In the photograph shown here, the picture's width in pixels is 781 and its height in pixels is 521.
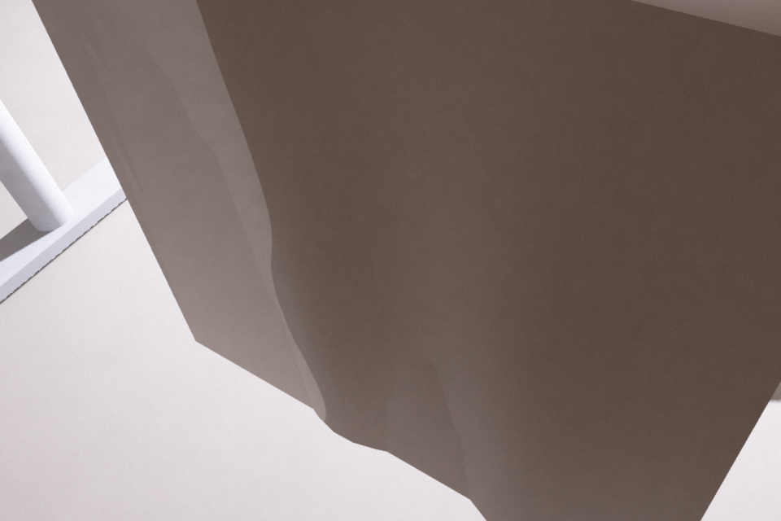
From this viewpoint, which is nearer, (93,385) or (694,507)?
(694,507)

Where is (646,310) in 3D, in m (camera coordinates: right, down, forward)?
(0.043, 0.008, 0.120)

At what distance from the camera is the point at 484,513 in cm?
23.1

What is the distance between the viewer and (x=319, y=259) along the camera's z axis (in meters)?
0.181

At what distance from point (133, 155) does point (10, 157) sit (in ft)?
0.619

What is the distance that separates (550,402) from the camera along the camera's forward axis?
15.6 cm

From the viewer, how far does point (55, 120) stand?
0.486 metres

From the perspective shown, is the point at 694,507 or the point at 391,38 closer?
the point at 391,38

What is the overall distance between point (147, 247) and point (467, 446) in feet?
0.829

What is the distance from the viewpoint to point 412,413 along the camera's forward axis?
0.219 m

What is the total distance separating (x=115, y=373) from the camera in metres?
0.347

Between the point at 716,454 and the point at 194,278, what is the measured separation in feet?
0.569

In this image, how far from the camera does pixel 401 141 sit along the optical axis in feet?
0.437

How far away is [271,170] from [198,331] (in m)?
0.137

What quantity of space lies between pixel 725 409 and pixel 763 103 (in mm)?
64

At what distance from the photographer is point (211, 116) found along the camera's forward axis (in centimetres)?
16.9

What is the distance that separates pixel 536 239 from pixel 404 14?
0.044 meters

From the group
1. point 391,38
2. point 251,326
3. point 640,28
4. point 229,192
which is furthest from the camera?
point 251,326

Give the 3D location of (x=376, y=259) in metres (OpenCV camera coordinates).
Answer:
(-0.003, 0.000, 0.169)

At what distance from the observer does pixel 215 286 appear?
243mm

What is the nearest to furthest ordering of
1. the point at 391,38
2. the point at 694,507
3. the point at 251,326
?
the point at 391,38 → the point at 694,507 → the point at 251,326

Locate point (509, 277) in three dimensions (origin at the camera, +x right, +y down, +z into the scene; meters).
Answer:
(0.023, 0.003, 0.137)
